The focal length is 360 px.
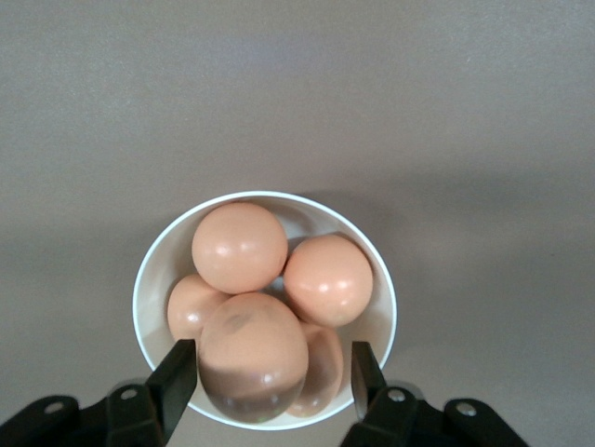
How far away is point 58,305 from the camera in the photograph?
0.210 metres

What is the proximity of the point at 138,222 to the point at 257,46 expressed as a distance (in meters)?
0.111

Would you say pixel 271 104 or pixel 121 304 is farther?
pixel 121 304

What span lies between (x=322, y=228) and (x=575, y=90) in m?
0.145

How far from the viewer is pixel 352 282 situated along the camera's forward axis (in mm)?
151

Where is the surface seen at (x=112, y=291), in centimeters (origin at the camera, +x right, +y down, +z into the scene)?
(-10.9, 3.8, 20.7)

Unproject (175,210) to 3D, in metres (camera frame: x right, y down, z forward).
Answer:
(-0.068, -0.008, 0.195)

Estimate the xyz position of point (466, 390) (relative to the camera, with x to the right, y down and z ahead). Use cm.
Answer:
(10.4, 10.4, 22.4)

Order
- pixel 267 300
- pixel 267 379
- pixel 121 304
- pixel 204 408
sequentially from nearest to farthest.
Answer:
pixel 267 379 → pixel 267 300 → pixel 204 408 → pixel 121 304

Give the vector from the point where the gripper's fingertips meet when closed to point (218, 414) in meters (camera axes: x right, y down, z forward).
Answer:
(-0.029, 0.033, 0.012)

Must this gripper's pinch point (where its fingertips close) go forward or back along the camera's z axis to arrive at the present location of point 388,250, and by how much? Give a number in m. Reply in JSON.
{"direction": "forward", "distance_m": 0.037}

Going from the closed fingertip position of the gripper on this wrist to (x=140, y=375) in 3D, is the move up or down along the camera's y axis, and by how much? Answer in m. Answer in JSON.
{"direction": "down", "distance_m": 0.034}

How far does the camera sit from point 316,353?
0.164 m

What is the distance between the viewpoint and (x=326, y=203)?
0.635 feet

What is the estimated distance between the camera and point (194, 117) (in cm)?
18.3

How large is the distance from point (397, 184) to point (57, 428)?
0.169 metres

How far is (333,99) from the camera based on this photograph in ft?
0.592

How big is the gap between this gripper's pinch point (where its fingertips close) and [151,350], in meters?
0.060

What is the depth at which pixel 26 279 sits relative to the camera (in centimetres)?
20.6

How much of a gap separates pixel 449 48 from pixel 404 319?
14.7cm

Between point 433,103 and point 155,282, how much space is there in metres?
0.163

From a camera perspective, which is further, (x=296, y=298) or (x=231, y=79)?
(x=231, y=79)

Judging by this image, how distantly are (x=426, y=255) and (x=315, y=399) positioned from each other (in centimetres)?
9.7

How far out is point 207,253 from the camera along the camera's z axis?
148mm

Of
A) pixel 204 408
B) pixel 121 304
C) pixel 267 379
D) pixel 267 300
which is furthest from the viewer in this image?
pixel 121 304

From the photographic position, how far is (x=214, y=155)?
18.8 cm

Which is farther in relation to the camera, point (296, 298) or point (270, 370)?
point (296, 298)
